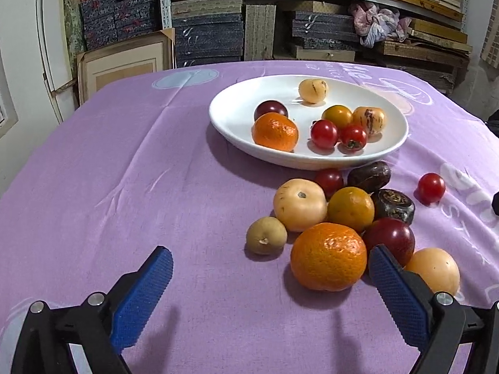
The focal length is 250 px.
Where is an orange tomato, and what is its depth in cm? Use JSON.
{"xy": [337, 115], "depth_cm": 27.1}
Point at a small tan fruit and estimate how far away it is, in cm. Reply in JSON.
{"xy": [266, 236], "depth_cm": 16.7}
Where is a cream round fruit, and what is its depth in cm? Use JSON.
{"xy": [299, 204], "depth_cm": 18.0}
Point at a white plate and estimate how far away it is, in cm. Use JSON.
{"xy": [231, 107], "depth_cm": 33.2}
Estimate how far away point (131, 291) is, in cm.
7.1
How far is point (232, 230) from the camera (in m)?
0.197
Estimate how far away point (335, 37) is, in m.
1.178
